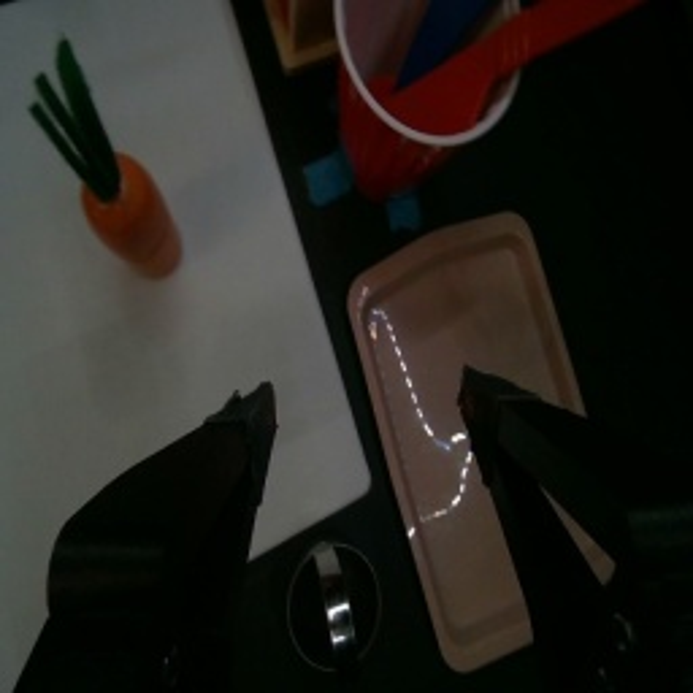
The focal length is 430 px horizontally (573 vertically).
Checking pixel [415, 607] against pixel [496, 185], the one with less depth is pixel [415, 607].
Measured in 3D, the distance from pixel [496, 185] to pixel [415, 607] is 24.9 centimetres.
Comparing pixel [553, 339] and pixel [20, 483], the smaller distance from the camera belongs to pixel [20, 483].
